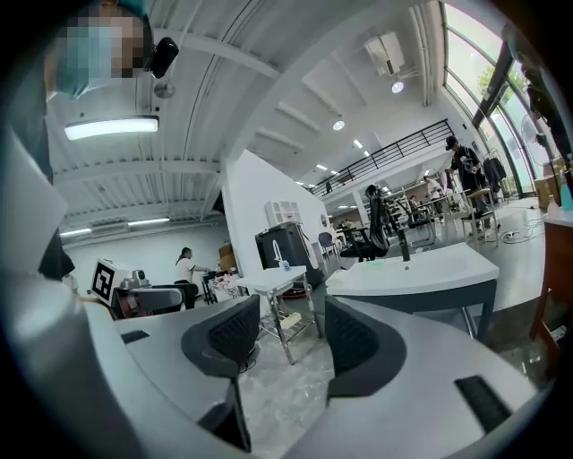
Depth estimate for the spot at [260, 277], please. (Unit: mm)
1368 mm

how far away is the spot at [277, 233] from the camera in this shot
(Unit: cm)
187.7 cm

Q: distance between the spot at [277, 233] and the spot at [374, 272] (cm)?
137.9 cm

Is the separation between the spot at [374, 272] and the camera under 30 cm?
no

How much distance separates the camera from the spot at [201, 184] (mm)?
2769 mm

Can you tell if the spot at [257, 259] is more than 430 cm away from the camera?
no

